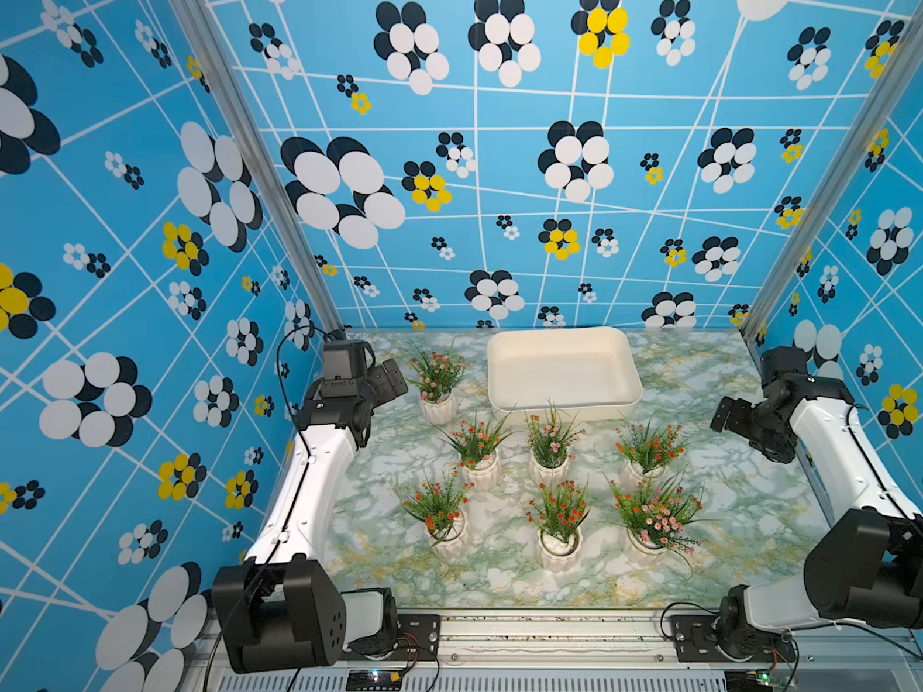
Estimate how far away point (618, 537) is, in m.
0.87
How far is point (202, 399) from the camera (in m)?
0.75
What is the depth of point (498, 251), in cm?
107.9
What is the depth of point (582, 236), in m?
1.06
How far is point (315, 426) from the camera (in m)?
0.55
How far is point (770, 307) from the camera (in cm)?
115.9
